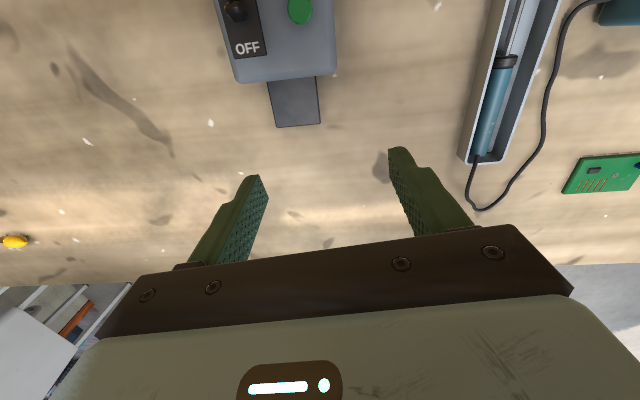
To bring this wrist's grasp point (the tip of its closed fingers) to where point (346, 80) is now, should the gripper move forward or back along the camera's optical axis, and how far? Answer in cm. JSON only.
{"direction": "forward", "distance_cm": 13.8}

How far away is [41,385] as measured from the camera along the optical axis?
4.567 feet

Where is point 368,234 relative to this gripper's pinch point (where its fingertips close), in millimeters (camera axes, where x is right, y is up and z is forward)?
(86, -79, 281)

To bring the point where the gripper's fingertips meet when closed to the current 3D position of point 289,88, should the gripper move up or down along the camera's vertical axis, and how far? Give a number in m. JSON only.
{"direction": "up", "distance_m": 0.118}

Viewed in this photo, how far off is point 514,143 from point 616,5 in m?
0.148

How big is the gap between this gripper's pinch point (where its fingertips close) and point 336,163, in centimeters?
20.7

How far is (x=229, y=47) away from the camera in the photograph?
0.764ft

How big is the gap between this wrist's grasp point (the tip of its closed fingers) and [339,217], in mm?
267

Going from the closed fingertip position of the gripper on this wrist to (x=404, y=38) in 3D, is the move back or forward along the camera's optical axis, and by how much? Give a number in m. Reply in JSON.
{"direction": "forward", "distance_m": 0.112}

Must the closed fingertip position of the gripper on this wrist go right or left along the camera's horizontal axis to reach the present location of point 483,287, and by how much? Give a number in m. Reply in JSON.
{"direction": "right", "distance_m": 0.031}

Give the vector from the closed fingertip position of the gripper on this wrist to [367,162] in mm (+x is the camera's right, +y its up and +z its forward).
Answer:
(68, 40, 200)

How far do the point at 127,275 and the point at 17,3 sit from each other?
0.481 meters

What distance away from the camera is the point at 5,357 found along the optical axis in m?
1.257

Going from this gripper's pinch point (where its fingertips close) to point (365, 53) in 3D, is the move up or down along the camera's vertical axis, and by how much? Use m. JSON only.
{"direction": "up", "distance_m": 0.153}

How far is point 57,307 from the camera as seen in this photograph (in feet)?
6.497

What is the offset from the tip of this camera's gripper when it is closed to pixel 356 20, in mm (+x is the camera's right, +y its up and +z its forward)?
(37, 178, 105)

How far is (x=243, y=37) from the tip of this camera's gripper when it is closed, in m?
0.173

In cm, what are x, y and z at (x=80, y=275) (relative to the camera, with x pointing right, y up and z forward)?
(-54.3, -17.1, 53.9)

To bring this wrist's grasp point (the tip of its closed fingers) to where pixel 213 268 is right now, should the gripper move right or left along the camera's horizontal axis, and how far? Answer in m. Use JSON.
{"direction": "left", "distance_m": 0.035}

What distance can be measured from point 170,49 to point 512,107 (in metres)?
0.413
